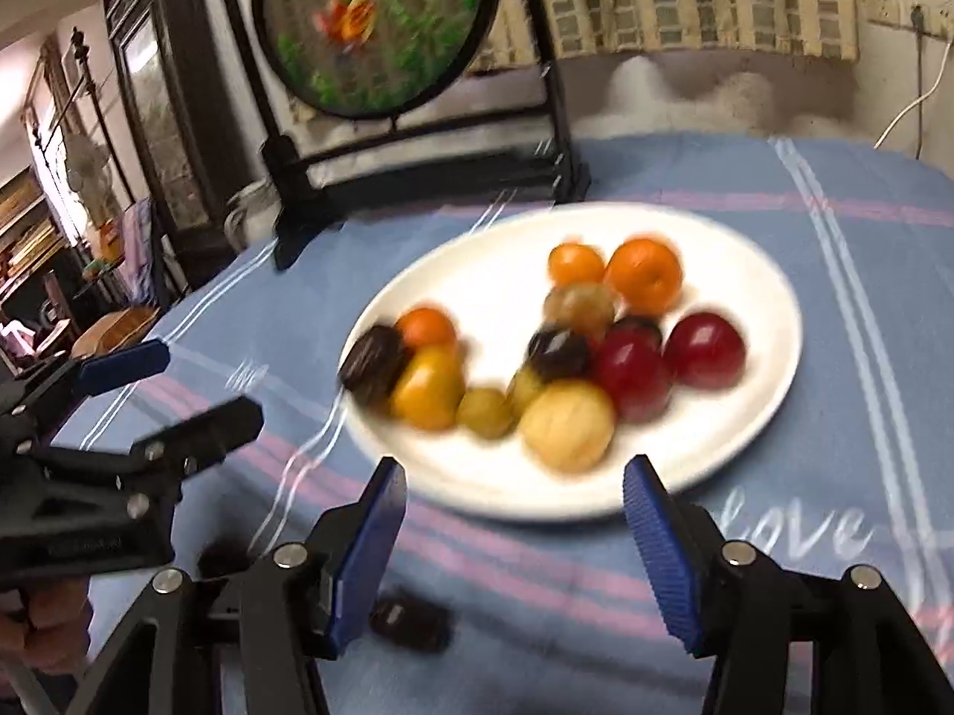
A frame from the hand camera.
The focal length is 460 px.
After img = np.flipud(img), which side of the large dark round fruit at (703, 351) is the dark cherry at (558, 351) on, right or left?

Left.

Scanning the image from right to left, is the dark cherry at (558, 351) passed before the large dark round fruit at (703, 351)?

No.

